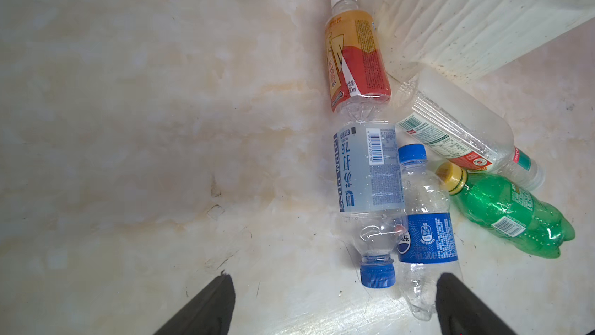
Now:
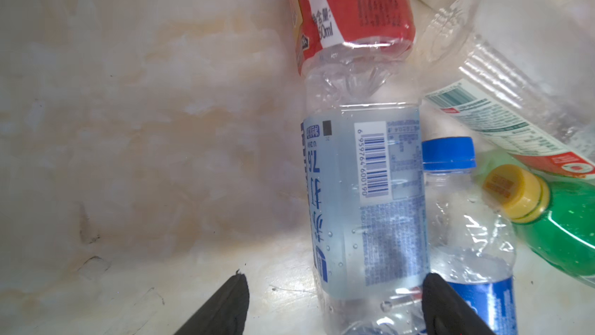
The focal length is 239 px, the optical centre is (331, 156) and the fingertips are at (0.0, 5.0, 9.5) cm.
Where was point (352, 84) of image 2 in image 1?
[362, 114]
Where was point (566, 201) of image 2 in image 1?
[475, 180]
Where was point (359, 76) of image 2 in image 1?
[365, 111]
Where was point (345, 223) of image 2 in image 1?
[363, 173]
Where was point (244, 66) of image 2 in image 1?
[302, 106]
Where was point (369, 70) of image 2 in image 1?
[370, 109]
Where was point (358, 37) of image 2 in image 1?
[366, 92]
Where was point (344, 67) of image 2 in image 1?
[359, 106]
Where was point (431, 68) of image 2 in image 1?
[399, 109]
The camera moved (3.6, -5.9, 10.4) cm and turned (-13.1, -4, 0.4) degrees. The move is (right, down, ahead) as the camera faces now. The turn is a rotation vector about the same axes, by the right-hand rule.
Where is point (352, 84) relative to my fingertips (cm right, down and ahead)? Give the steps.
In image 1: (362, 114)
Lens distortion: small
With the camera's turn undone = (362, 114) rotated by (13.1, 4, -0.4) degrees = (382, 53)
Shift in y = 53 - 84 = -31 px
Pixels from centre = 53 - 156 = -103 px
Depth = (focal length × move down - pixels from centre × move ahead) / shift = (239 × (-5.9) - (-103) × 10.4) / (-31) = (-1410.1 - (-1071.2)) / (-31) = -338.9 / (-31) = 10.9 cm
Right of the camera ≈ 1.0 cm
Down from the camera ≈ -3.1 cm
From the fingertips = (right, down, depth) - fingertips = (1.0, -3.1, 10.9) - (0.0, 5.0, 9.5) = (1.0, -8.1, 1.4) cm
Between the fingers? no
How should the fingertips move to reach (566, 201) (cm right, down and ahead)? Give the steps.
In image 1: (475, 180)
Lens distortion: small
With the camera's turn undone = (475, 180) rotated by (13.1, 4, -0.4) degrees = (499, 124)
Shift in y = 124 - 201 = -77 px
Pixels from centre = 124 - 156 = -32 px
Depth = (focal length × move down - pixels from centre × move ahead) / shift = (239 × (-5.9) - (-32) × 10.4) / (-77) = (-1410.1 - (-332.8)) / (-77) = -1077.3 / (-77) = 14.0 cm
Right of the camera = (x - centre x) × depth / focal length = (566 - 331) × 14.0 / 239 = 13.8 cm
Down from the camera = (y - centre y) × depth / focal length = (201 - 156) × 14.0 / 239 = 2.6 cm
From the fingertips = (right, down, depth) - fingertips = (13.8, 2.6, 14.0) - (0.0, 5.0, 9.5) = (13.8, -2.4, 4.5) cm
Between the fingers? no
